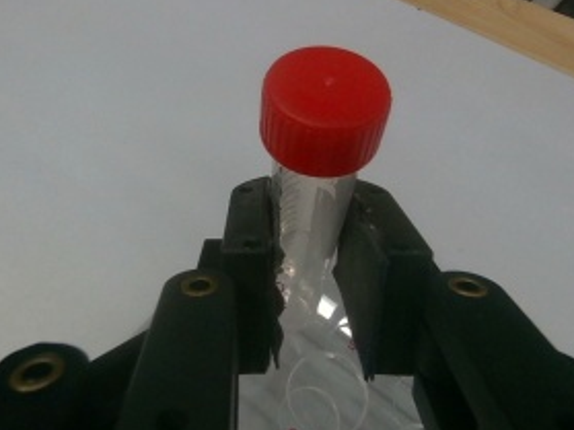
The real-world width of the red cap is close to 1.6 centimetres.
